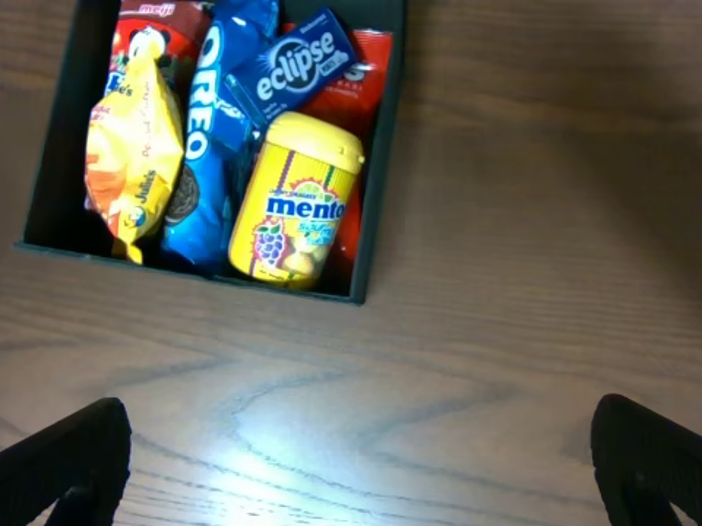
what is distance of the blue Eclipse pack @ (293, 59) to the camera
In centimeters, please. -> 31.2
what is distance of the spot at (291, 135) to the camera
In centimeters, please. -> 28.0
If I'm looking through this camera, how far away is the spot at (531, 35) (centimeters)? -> 34.0
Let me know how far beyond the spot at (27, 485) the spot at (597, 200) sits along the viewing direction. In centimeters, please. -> 25.5
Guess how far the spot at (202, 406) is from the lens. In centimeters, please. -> 33.0
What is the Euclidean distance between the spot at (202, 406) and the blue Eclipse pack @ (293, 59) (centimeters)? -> 24.4
